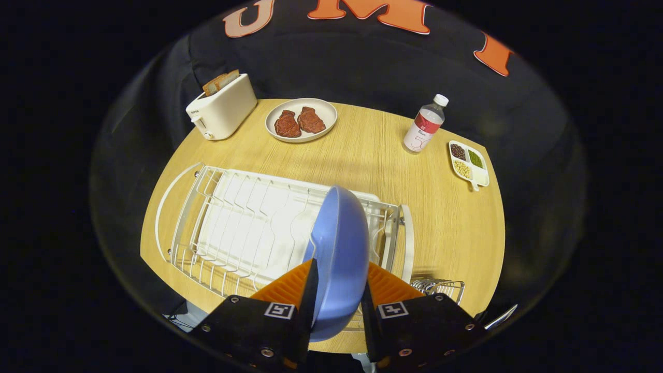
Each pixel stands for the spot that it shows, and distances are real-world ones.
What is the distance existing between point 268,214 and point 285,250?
0.279 ft

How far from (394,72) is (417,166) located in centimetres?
33.5

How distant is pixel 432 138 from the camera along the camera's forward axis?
419 mm

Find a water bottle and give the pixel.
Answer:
[426,126]

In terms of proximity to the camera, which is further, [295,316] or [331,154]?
[331,154]

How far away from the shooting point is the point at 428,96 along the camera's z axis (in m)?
0.389

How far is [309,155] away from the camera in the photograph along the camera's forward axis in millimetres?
377

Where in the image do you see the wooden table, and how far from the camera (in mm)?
(373, 155), 381 mm

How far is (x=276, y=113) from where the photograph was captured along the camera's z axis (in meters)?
0.417

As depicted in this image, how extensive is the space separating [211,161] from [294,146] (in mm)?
244

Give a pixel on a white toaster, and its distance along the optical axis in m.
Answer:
(221, 110), 0.306 m

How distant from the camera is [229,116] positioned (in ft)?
1.136

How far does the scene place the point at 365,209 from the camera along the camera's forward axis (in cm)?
31.5

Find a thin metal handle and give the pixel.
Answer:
(500, 318)

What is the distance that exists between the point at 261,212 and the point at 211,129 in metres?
0.310

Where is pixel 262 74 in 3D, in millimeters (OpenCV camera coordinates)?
(-276, -513, 437)

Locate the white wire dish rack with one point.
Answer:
(233,227)

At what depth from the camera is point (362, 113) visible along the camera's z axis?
0.448 m

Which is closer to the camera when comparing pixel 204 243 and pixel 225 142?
pixel 204 243

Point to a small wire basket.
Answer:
(440, 287)

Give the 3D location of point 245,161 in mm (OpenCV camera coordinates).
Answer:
(-223, -88, 367)

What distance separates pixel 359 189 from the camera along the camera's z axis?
1.128ft

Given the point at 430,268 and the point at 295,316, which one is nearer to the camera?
the point at 295,316
